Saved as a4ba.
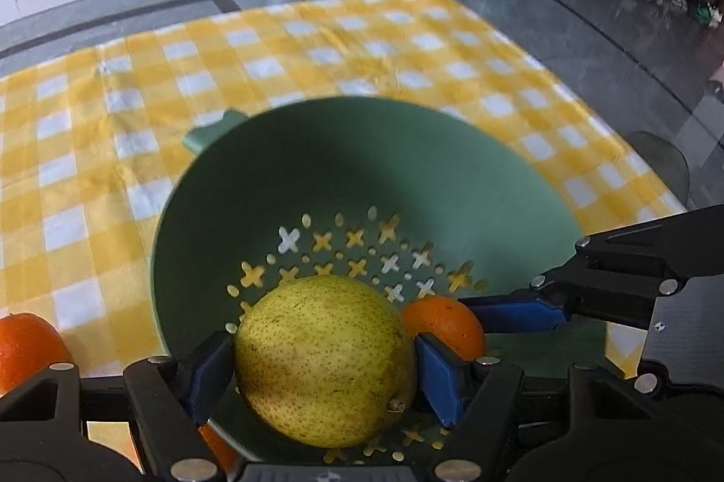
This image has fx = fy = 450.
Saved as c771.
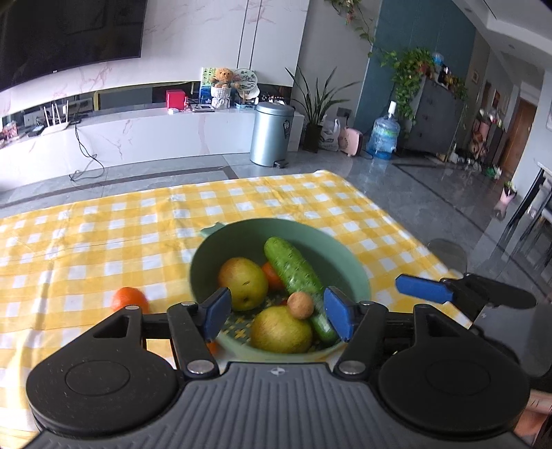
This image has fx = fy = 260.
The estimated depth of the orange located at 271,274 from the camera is thirty-two centimetres.
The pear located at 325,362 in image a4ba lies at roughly twelve centimetres from the camera.
